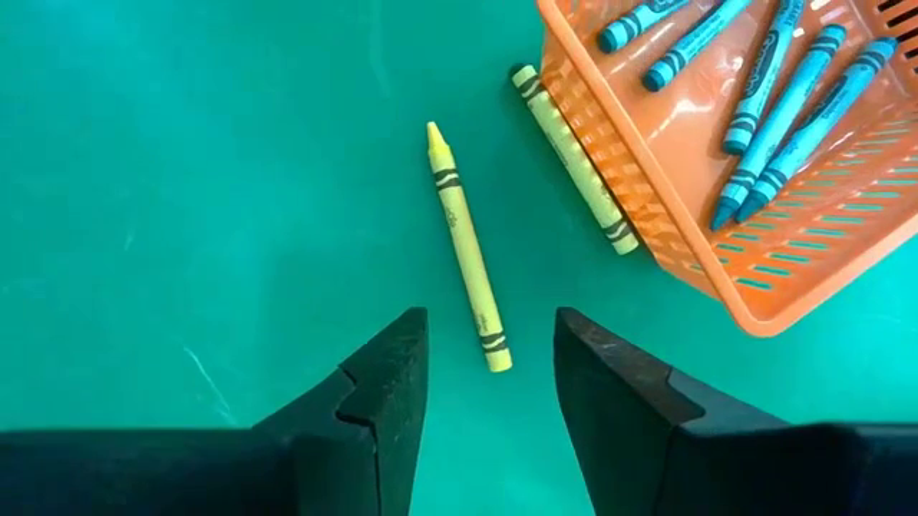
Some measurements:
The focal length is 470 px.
What is the current distance between the fingertips and the yellow crayon at (489, 324)?
1. 57 millimeters 2. 32 millimeters
Answer: 1.
What's the camera depth reading for the orange basket at (772, 264)?
1. 143 millimeters 2. 300 millimeters 3. 630 millimeters
Answer: 1.
How far left or right of the fingertips is the orange basket at (772, 264)?
1. left 88 millimeters 2. right 88 millimeters
Answer: 2.
